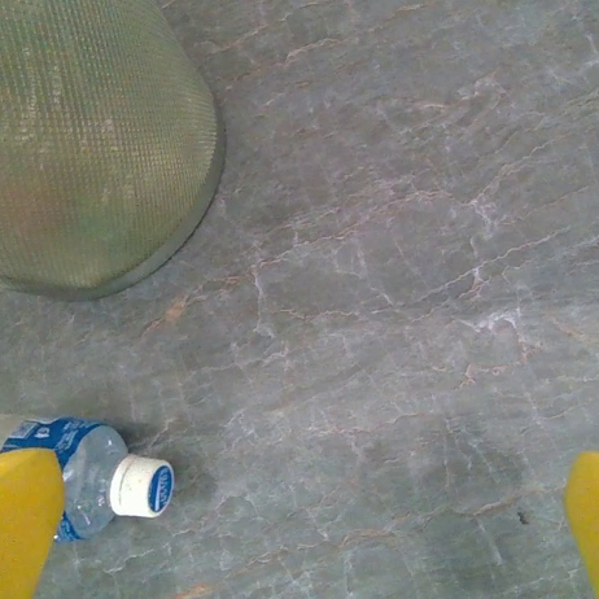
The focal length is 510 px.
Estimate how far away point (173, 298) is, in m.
0.345
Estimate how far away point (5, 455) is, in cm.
8.6
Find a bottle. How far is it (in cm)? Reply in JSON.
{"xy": [109, 481], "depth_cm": 27.5}
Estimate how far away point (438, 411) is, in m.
0.281
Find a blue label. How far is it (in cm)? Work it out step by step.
Pixel: (161, 482)
Edges: (158, 512), (163, 465)
Apparent size = √((163 − 158)² + (512 − 465)²) = 47 px
True size ≈ 2.4 cm
Distance from the camera = focal length × true size ÷ apparent size = 510 × 2.4 ÷ 47 = 26.0 cm
